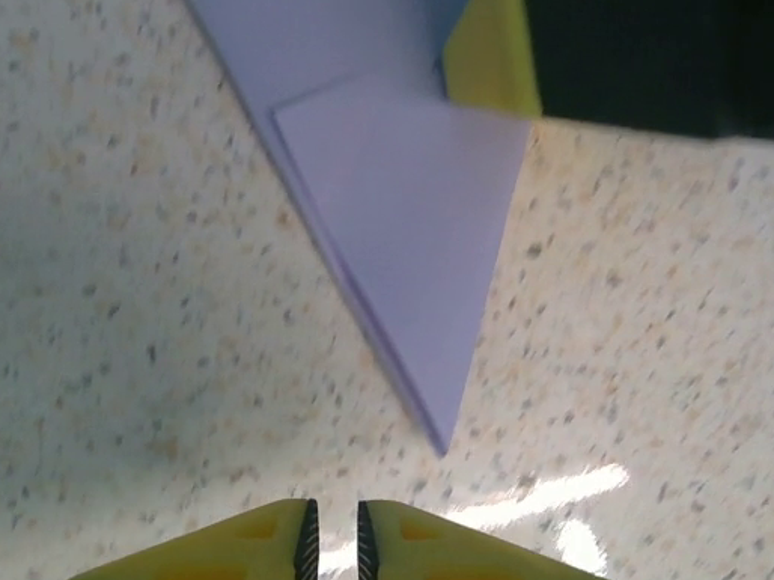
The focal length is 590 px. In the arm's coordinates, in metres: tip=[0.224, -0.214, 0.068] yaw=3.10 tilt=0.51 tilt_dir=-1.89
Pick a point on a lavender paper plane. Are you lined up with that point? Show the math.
Lavender paper plane: at (327, 38)
Spot straight below the gripper: (304, 447)
Offset right in the image ≈ 0.006 m
Offset up in the image ≈ 0.106 m
Image right, in the arm's axes = (cos(yaw), sin(yaw)) = (cos(3.10), sin(3.10)) = (-0.999, 0.042)
Image up, in the arm's axes = (-sin(yaw), cos(yaw)) = (-0.042, -0.999)
Move = offset right × image right + offset up × image up = 0.006 × (-0.999, 0.042) + 0.106 × (-0.042, -0.999) = (-0.010, -0.106) m
New position = tip + move = (0.224, -0.214) + (-0.010, -0.106) = (0.214, -0.320) m
Distance to move = √((-0.010)² + (-0.106)²) = 0.106 m
Lined up (within 0.02 m)? 0.106 ≥ 0.02, so no
